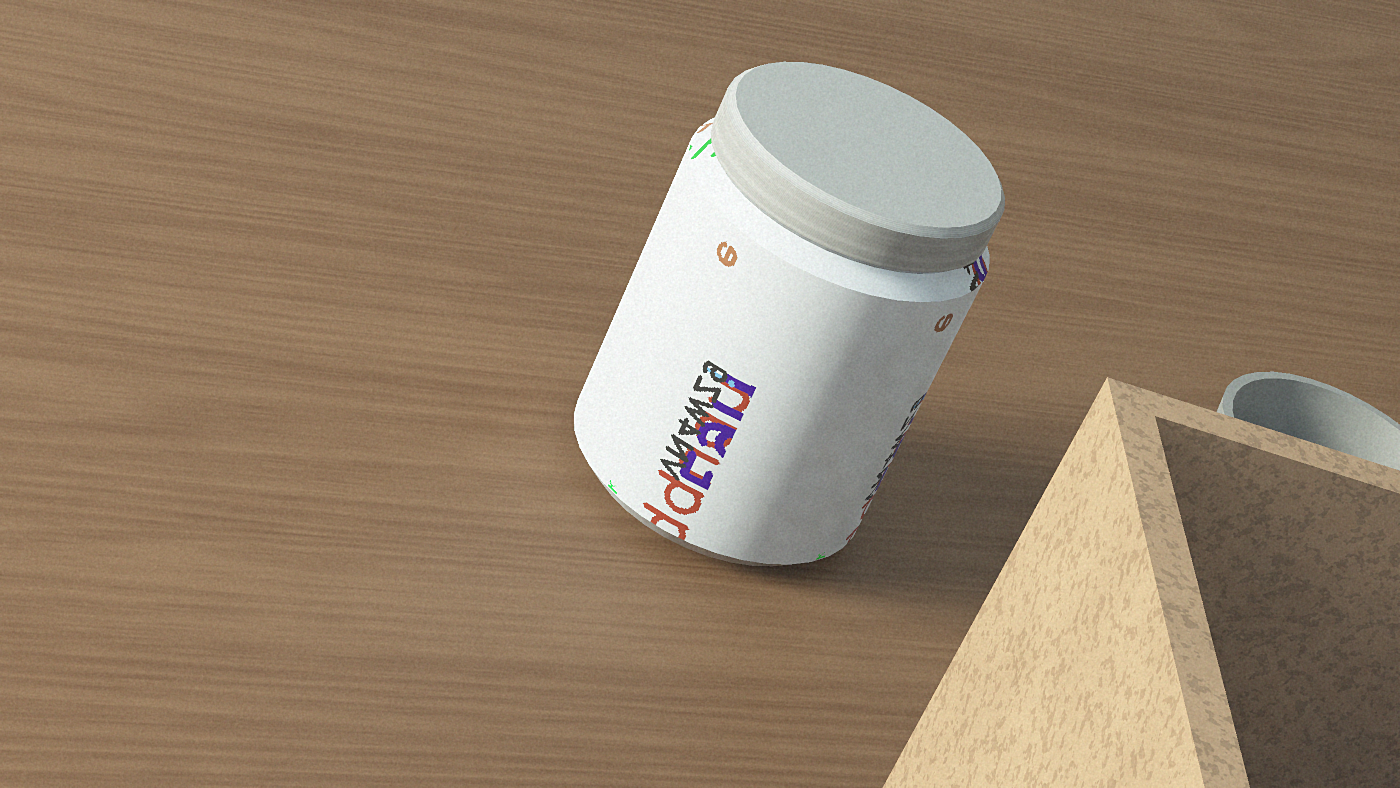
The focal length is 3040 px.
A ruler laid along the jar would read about 13.8 cm.
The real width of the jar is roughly 8.5 cm.
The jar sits 78.6 cm from the camera.
